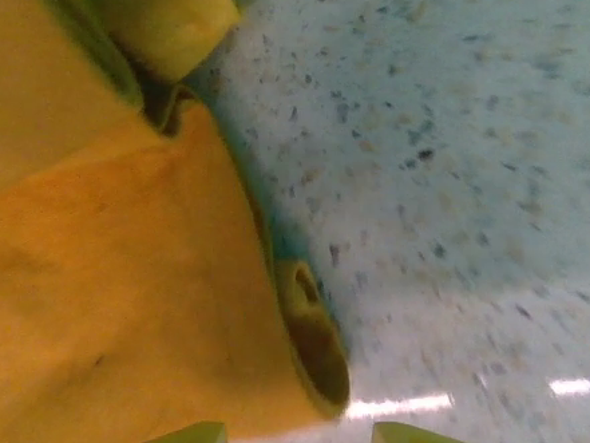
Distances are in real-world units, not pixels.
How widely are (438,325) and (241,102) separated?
0.207ft

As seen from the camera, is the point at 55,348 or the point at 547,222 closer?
the point at 547,222

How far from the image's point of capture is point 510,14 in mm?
93

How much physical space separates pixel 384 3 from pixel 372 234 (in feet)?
0.145

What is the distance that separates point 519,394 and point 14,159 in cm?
11.0

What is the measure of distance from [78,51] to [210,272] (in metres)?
0.055

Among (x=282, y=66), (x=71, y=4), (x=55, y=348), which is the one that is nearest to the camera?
(x=71, y=4)

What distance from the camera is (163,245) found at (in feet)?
0.376

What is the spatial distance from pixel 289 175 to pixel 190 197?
0.021m

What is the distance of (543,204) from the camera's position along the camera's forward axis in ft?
0.335

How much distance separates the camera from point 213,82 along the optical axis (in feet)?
0.348

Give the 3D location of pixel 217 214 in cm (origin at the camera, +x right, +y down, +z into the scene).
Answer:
(-1.6, -0.1, 10.8)

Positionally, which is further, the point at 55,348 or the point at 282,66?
the point at 55,348

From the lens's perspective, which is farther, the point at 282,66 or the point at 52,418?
the point at 52,418

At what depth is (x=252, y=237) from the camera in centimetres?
10.7

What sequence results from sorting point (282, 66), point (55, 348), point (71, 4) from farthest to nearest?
point (55, 348) > point (282, 66) > point (71, 4)

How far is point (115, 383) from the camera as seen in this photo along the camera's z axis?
12.3cm

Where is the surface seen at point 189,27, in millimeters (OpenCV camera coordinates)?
(-17, -32, 88)

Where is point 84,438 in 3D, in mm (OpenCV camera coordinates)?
(-52, 54, 127)

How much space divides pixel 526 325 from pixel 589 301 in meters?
0.013

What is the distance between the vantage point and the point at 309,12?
9.9cm

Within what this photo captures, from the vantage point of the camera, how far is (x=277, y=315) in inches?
4.21

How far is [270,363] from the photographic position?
0.108 meters
